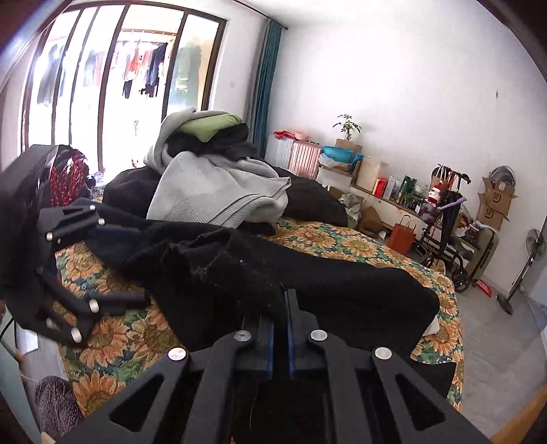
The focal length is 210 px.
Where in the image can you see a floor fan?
(533,245)

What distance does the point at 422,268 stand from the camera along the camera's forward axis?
1.294 ft

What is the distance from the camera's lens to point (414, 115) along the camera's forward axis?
1.678m

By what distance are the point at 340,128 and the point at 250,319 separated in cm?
271.9

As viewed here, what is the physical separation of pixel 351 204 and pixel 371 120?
1123mm

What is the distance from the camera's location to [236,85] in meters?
2.225

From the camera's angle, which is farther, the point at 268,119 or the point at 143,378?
the point at 268,119

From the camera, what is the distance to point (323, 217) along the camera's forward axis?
19.11 inches

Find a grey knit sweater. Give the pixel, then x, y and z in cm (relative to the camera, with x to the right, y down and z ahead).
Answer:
[219, 191], at (-9.0, -7.7, 32.7)

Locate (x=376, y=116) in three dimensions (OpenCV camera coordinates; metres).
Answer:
(1.184, -1.438, 1.962)

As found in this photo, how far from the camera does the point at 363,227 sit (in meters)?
2.030

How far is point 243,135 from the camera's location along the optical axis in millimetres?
502

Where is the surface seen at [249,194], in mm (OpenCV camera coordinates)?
(-41, -68, 321)

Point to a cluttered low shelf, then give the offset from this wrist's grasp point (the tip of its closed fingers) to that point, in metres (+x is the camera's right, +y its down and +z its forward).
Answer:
(386, 201), offset (1.144, -0.421, 1.799)

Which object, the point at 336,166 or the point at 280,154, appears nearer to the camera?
the point at 336,166

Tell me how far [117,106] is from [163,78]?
69.0 centimetres

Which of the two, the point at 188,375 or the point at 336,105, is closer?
the point at 188,375

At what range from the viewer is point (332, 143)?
2406 mm

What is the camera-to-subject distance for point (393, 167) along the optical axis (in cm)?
206.5

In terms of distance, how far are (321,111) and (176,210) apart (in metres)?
2.703
